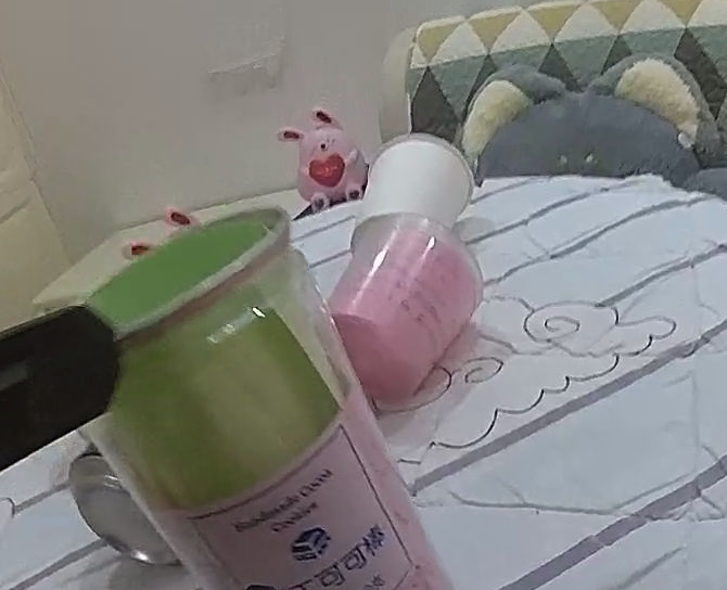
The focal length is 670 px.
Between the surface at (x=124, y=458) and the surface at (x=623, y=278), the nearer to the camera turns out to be the surface at (x=124, y=458).
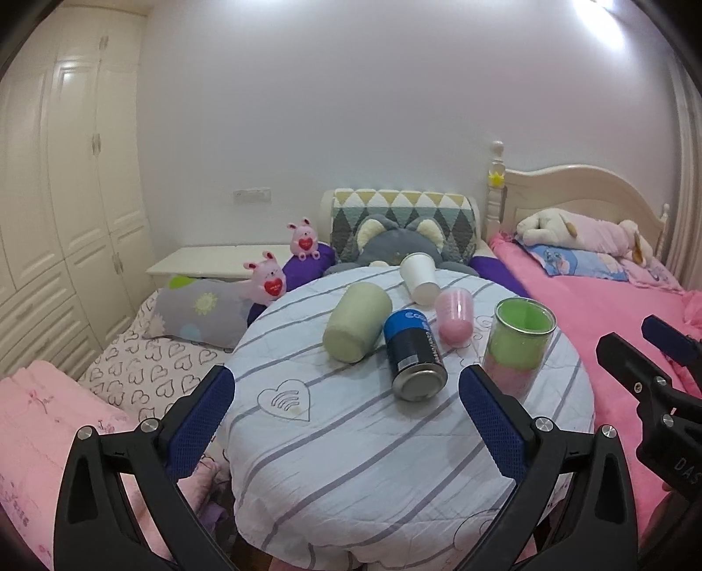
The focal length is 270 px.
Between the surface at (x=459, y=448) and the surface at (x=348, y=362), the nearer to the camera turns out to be the surface at (x=459, y=448).
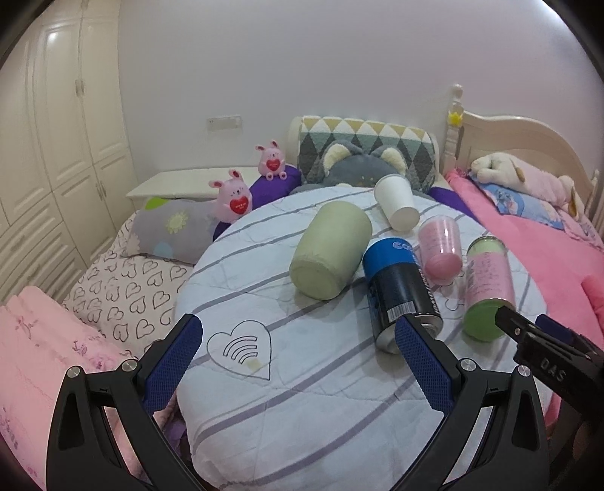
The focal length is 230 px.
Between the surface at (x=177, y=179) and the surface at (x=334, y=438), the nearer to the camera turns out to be the surface at (x=334, y=438).
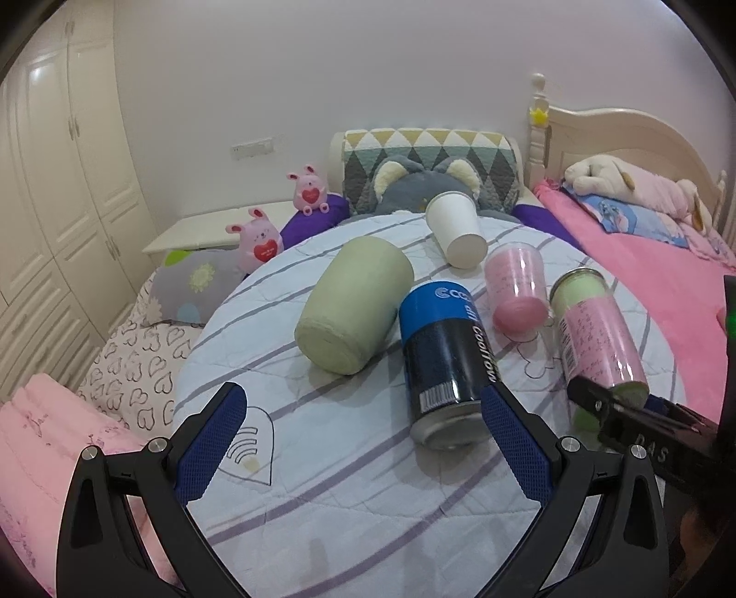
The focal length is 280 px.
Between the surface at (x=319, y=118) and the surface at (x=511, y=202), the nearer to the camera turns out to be the surface at (x=511, y=202).
